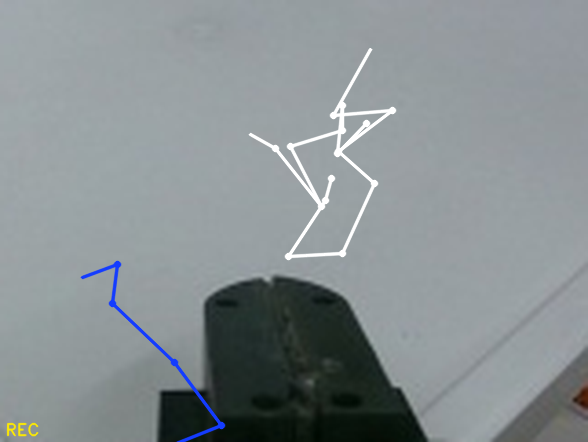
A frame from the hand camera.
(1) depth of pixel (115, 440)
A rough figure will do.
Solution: 9 cm
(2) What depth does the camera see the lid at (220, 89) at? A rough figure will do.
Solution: 19 cm
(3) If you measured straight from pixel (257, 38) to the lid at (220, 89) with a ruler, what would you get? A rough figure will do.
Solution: 3 cm
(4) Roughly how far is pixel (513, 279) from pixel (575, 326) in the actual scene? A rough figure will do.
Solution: 3 cm
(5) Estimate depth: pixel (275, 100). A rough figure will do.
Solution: 18 cm
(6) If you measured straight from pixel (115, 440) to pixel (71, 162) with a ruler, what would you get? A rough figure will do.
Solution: 8 cm
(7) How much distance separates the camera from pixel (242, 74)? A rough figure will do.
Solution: 19 cm
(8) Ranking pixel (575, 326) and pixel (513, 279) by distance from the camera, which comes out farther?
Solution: Pixel (513, 279)
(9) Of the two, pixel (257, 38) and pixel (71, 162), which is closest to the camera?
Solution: Pixel (71, 162)
